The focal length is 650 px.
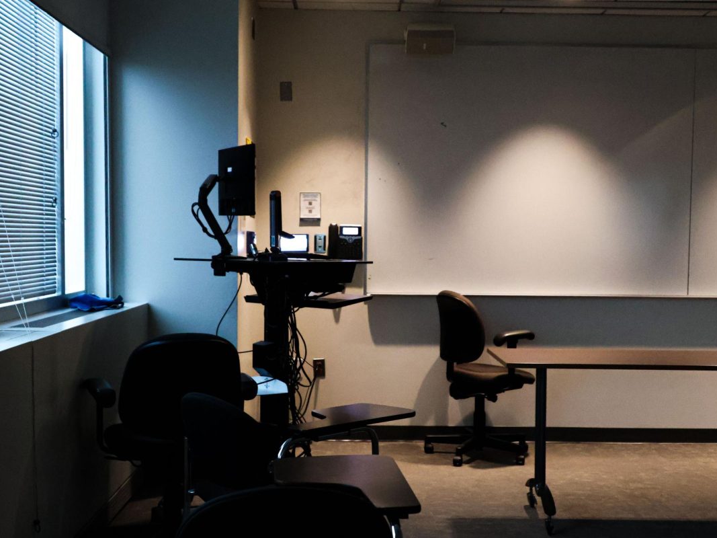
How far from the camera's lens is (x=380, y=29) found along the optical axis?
454cm

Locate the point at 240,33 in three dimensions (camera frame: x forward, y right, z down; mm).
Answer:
(3736, -671, -1341)

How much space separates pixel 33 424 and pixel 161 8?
2315 millimetres

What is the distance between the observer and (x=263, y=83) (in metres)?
4.55

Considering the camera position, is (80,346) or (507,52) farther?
(507,52)

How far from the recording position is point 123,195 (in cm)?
361

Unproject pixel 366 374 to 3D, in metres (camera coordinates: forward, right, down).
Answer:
(4.61, 0.06, 0.74)

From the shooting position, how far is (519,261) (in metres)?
4.55

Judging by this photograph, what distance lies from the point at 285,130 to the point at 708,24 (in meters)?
3.06

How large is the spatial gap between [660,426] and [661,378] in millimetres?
338

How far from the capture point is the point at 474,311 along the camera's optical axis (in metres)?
4.03

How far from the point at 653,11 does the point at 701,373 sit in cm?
254

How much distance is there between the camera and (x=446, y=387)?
462cm

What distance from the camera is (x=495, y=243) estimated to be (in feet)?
14.9

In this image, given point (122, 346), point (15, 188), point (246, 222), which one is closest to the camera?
point (15, 188)

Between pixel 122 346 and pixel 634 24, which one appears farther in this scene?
pixel 634 24

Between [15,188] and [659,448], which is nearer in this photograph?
[15,188]

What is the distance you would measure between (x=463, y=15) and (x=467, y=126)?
0.78m

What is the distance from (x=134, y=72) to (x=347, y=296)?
171cm

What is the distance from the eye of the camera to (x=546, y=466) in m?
4.08

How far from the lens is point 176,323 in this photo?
3.66 meters

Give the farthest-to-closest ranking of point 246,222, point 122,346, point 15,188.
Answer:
point 246,222, point 122,346, point 15,188

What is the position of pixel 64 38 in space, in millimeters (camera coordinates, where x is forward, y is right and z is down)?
(3204, -1433, -1121)
